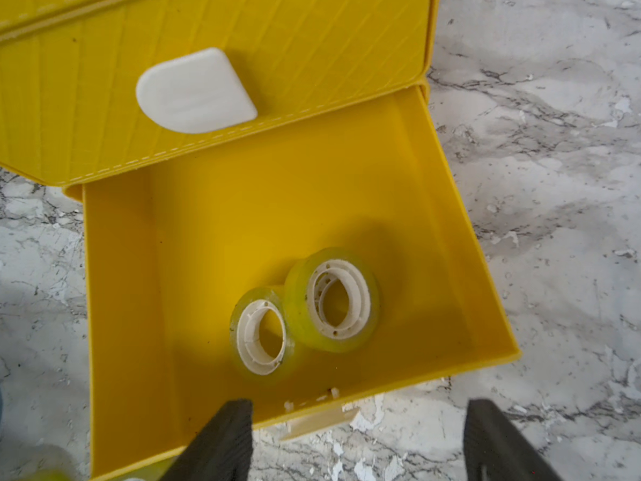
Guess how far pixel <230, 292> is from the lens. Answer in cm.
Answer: 23.2 cm
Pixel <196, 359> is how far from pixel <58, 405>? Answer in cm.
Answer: 9.3 cm
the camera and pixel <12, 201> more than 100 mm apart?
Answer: yep
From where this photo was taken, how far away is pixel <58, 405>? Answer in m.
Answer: 0.241 m
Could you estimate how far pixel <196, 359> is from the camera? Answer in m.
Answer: 0.225 m
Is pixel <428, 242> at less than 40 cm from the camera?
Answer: yep
